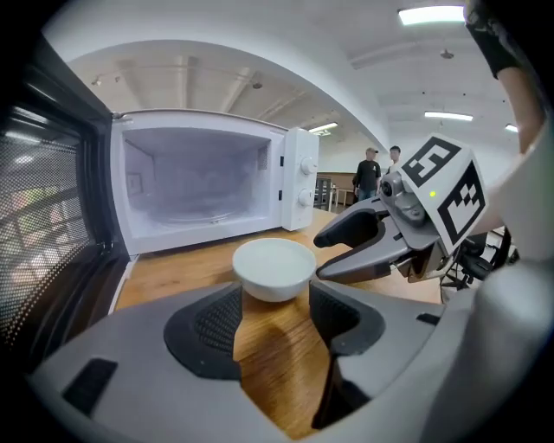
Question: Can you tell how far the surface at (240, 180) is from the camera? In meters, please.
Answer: 0.420

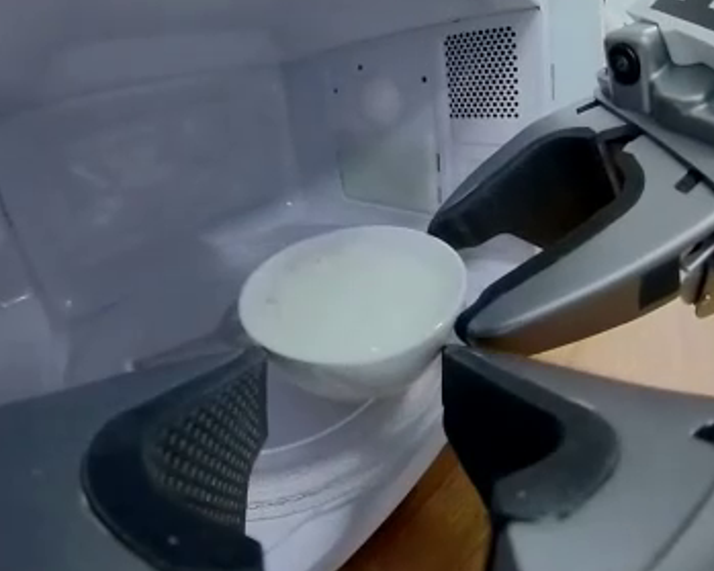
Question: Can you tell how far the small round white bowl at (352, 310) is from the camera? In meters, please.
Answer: 0.109

